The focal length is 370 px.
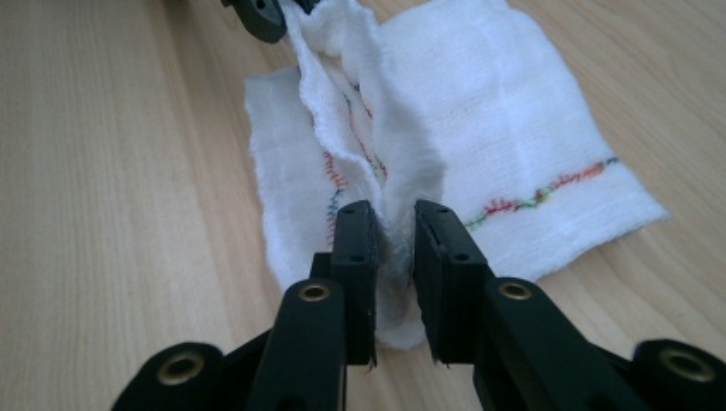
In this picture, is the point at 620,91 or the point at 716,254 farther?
the point at 620,91

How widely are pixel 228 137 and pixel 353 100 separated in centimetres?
6.8

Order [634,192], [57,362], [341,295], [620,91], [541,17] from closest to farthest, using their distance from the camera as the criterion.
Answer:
[341,295], [57,362], [634,192], [620,91], [541,17]

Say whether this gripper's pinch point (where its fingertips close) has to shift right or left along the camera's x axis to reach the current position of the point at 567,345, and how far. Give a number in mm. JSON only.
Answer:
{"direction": "right", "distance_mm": 21}

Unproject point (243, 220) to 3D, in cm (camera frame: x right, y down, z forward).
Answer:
(-4.9, 0.6, 15.3)

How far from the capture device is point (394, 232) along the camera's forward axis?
10.5cm

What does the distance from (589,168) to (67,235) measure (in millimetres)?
209

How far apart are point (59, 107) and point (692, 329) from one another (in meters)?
0.29

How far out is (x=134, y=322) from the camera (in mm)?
131

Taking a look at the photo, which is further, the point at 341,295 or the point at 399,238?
the point at 399,238

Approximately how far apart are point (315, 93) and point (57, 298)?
0.12m

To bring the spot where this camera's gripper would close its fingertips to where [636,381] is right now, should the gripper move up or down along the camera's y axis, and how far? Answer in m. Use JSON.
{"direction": "down", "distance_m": 0.019}

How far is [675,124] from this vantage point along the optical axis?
19.2 centimetres

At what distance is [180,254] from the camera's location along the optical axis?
145 mm

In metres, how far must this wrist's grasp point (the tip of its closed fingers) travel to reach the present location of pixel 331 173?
0.04

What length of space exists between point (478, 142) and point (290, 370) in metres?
0.12

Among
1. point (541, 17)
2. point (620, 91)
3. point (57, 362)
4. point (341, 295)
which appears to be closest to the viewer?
point (341, 295)

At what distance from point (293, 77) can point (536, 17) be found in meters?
0.16

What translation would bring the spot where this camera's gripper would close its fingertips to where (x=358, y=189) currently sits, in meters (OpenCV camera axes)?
(-0.010, -0.012, 0.004)

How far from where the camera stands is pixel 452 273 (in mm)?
72

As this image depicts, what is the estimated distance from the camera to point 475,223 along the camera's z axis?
13.2 cm

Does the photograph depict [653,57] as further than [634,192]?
Yes

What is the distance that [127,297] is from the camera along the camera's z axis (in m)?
0.14

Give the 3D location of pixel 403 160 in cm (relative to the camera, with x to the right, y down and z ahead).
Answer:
(1.3, -1.4, 11.5)

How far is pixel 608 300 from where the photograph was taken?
0.473 feet

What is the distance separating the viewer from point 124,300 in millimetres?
135

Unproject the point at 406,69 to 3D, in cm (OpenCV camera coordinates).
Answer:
(1.9, -5.7, 15.7)
